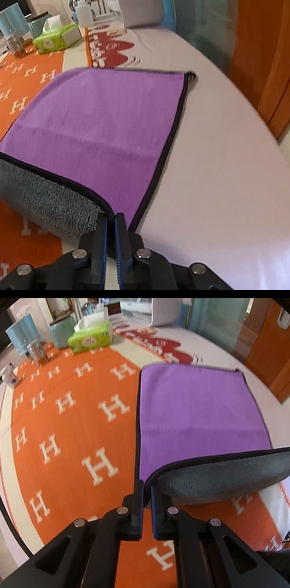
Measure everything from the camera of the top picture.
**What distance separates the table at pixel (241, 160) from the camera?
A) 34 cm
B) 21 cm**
B

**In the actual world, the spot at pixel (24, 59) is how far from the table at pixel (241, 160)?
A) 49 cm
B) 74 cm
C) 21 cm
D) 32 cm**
B

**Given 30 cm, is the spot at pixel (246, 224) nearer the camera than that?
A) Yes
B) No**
A

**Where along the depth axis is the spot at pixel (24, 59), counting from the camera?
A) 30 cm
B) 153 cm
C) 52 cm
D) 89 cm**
C

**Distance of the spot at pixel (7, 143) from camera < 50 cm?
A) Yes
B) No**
A

